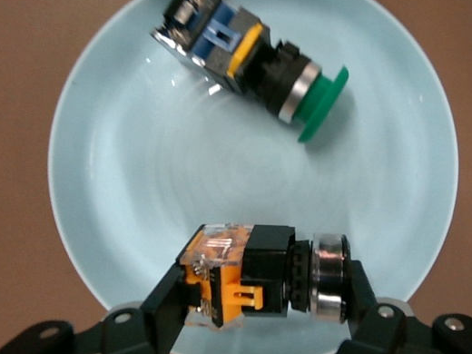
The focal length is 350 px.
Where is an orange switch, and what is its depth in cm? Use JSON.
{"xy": [260, 275], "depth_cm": 12.4}
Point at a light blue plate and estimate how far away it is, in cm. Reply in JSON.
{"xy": [114, 157], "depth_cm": 17.1}
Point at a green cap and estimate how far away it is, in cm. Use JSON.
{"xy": [322, 105], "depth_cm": 14.1}
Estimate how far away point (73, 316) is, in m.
0.175
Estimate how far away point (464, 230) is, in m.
0.178
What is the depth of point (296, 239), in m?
0.174
